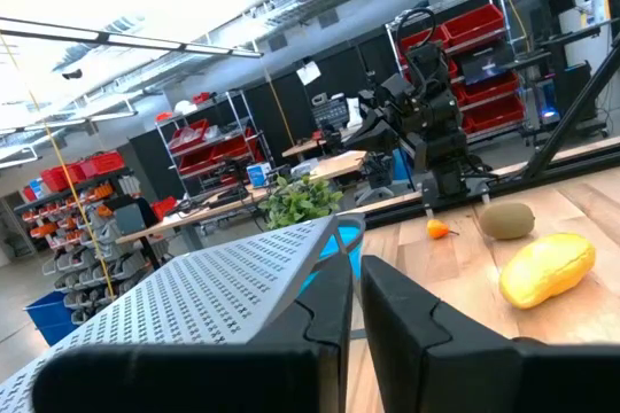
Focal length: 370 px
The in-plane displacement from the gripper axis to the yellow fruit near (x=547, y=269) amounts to 219 mm right and 130 mm down.
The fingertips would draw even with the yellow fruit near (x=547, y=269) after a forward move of 239 mm.
